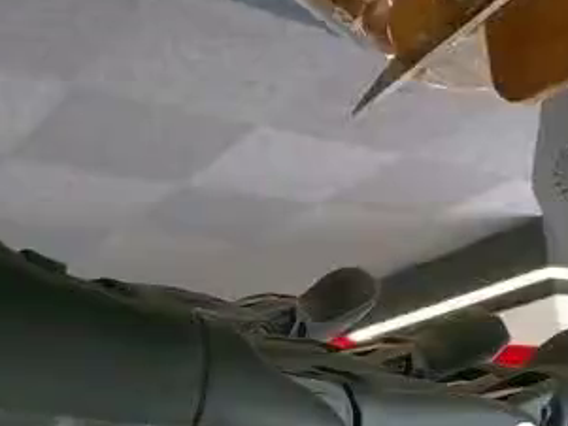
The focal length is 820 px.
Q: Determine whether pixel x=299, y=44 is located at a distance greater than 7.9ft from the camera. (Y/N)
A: N
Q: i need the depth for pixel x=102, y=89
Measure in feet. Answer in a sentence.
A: It's 6.5ft away.
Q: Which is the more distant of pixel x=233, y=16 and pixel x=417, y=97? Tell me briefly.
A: Pixel x=417, y=97, by depth.
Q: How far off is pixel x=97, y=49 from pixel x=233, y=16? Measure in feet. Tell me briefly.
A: approx 1.0ft
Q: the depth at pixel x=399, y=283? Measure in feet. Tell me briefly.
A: Looks like 12.1ft.
